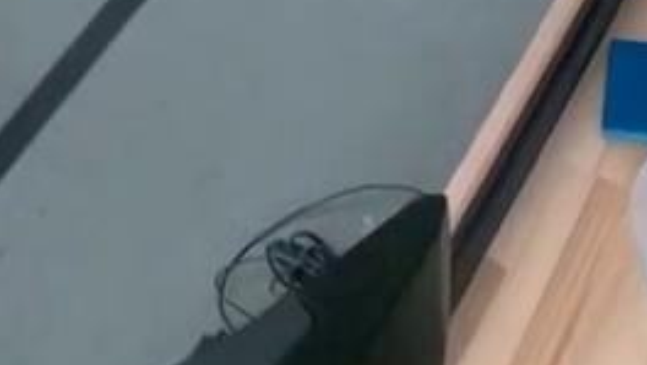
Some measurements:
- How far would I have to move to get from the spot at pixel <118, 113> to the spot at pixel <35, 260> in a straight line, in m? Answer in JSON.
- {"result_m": 0.29}
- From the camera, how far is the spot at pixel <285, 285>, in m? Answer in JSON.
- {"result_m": 1.37}
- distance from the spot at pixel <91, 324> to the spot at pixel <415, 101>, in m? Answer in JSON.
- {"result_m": 0.66}
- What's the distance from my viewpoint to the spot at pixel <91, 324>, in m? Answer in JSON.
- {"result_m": 1.46}
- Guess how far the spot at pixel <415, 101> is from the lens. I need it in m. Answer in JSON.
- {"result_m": 1.45}
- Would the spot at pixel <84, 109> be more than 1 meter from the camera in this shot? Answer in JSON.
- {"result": true}
